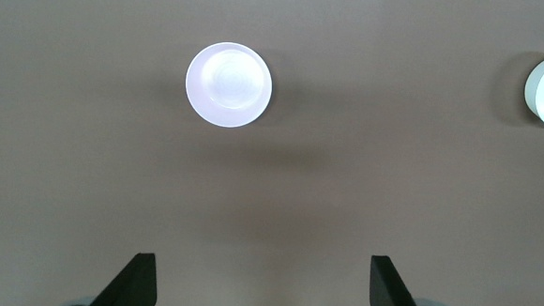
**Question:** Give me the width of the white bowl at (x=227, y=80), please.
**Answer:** About 12.3 cm across.

